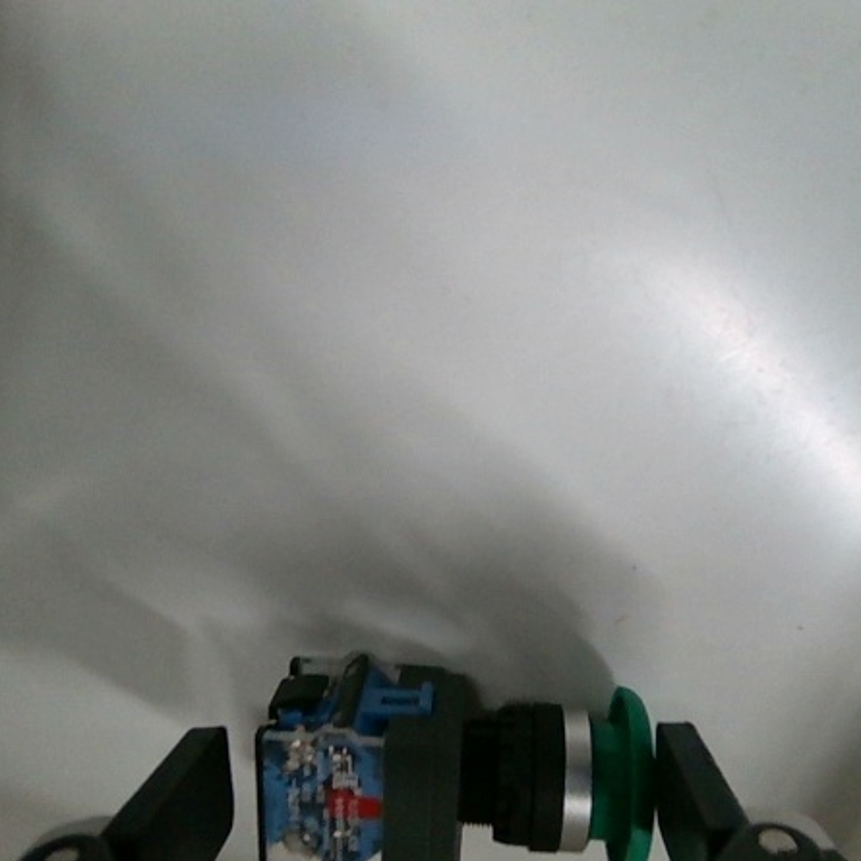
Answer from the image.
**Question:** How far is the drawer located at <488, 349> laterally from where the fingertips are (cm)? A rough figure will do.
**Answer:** right: 1 cm

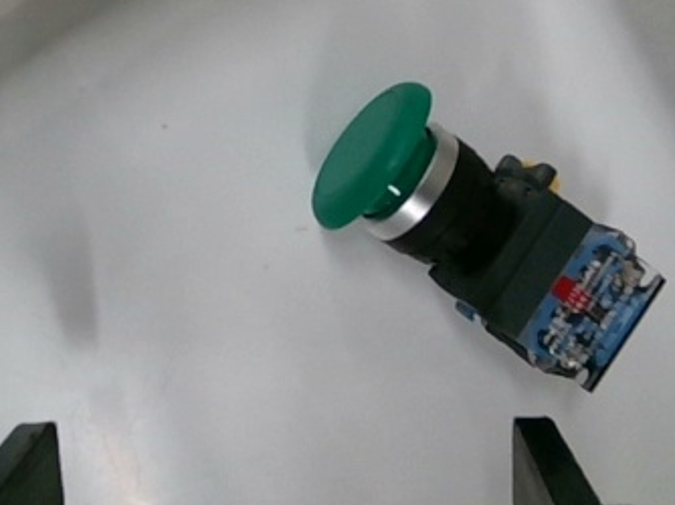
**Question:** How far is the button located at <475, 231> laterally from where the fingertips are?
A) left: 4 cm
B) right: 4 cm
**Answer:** B

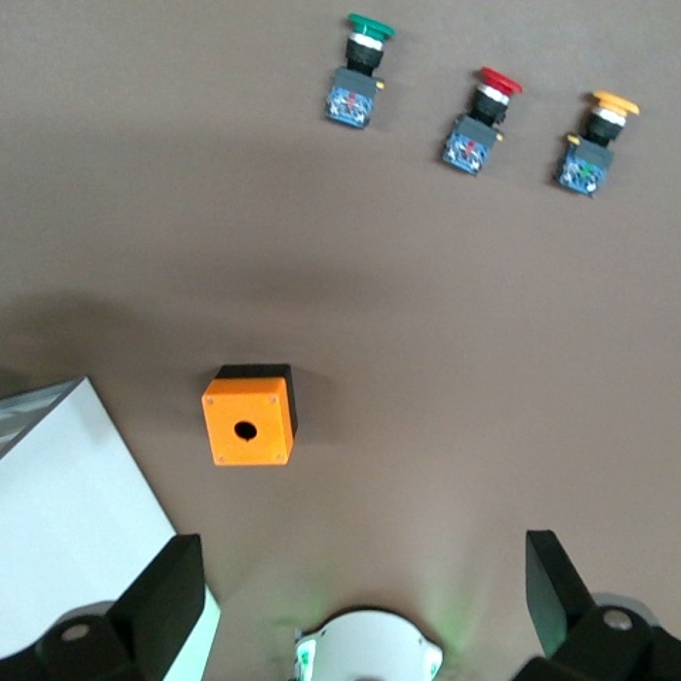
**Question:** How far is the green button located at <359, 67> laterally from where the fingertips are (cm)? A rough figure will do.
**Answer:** left: 2 cm

